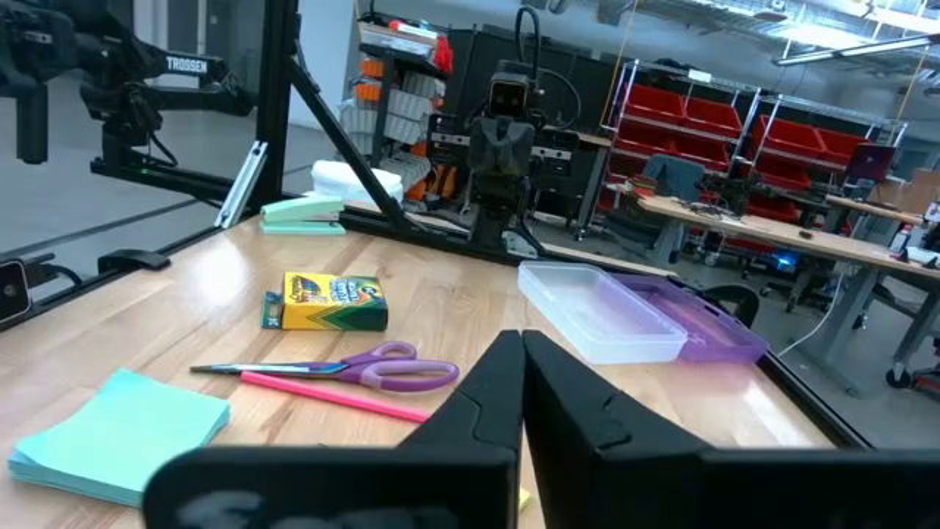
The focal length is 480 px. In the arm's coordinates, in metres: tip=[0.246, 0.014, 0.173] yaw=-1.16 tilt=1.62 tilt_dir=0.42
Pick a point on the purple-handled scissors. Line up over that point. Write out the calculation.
Purple-handled scissors: pixel (367, 368)
Where the gripper would land: below the picture
Offset right in the picture ≈ -0.064 m
Offset up in the picture ≈ 0.254 m
Picture right, in the arm's axes = (cos(yaw), sin(yaw)) = (cos(-1.16), sin(-1.16)) = (0.399, -0.917)
Picture up, in the arm's axes = (-sin(yaw), cos(yaw)) = (0.917, 0.399)
Move = offset right × picture right + offset up × picture up = -0.064 × (0.399, -0.917) + 0.254 × (0.917, 0.399) = (0.207, 0.160) m
Target = tip + move = (0.246, 0.014) + (0.207, 0.160) = (0.453, 0.174) m
Length of the move = √(0.207² + 0.160²) = 0.262 m
Lined up before moving (within 0.02 m)? 0.262 ≥ 0.02, so no
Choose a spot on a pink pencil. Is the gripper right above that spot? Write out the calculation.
Pink pencil: pixel (376, 406)
Where the gripper would land: below the picture
Offset right in the picture ≈ -0.049 m
Offset up in the picture ≈ 0.214 m
Picture right, in the arm's axes = (cos(yaw), sin(yaw)) = (cos(-1.16), sin(-1.16)) = (0.399, -0.917)
Picture up, in the arm's axes = (-sin(yaw), cos(yaw)) = (0.917, 0.399)
Move = offset right × picture right + offset up × picture up = -0.049 × (0.399, -0.917) + 0.214 × (0.917, 0.399) = (0.177, 0.130) m
Target = tip + move = (0.246, 0.014) + (0.177, 0.130) = (0.423, 0.144) m
Length of the move = √(0.177² + 0.130²) = 0.220 m
Lined up (within 0.02 m)? 0.220 ≥ 0.02, so no
